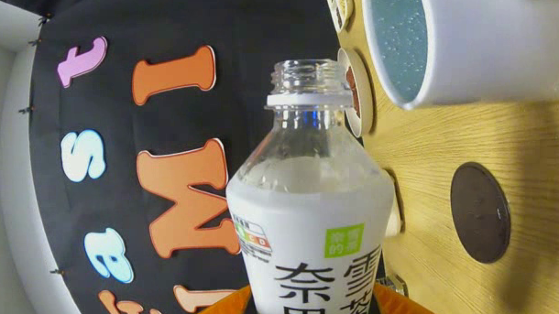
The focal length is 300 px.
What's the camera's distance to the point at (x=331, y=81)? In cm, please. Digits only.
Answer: 9.4
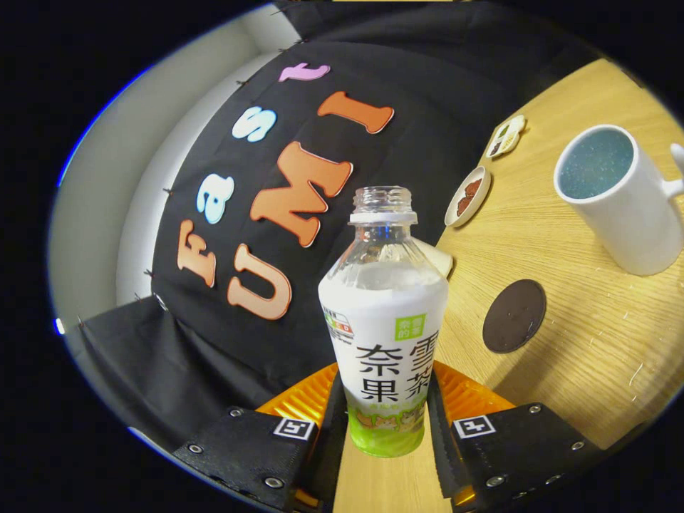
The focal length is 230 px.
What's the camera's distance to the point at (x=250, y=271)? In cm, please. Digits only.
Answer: 86.8
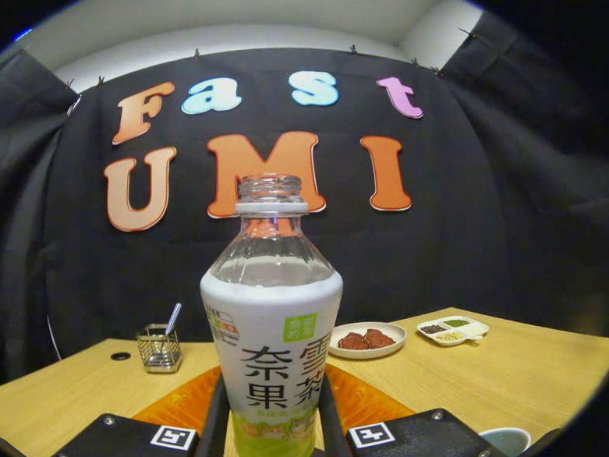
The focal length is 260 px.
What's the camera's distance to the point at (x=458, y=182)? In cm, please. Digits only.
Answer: 86.3
